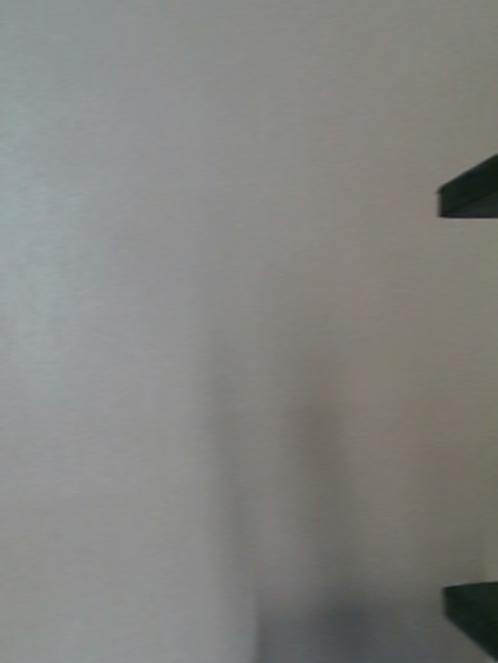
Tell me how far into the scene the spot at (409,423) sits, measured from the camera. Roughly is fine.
About 68 centimetres.
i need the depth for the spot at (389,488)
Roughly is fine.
About 67 centimetres.
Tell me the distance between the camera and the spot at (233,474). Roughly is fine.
About 63 centimetres.
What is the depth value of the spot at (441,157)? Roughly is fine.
About 69 centimetres.
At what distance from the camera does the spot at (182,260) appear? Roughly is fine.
About 62 centimetres.
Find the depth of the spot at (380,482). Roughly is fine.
About 67 centimetres.
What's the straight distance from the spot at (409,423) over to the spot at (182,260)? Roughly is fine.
About 30 centimetres.
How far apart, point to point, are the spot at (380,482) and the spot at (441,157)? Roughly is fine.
About 36 centimetres.
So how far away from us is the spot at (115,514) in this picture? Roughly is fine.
About 60 centimetres.
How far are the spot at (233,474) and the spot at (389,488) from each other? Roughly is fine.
About 17 centimetres.
